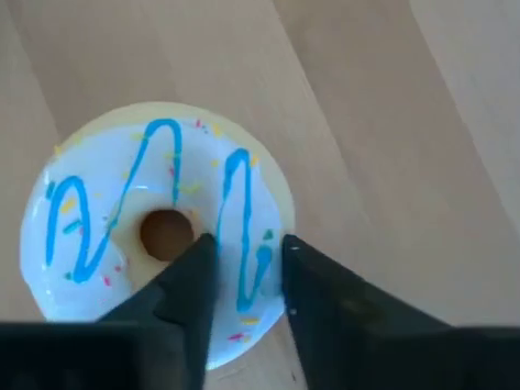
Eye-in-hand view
Prompt: Current distance from fingertips to the cream donut at pixel 103,253, in cm? Number only.
Response: 4.5

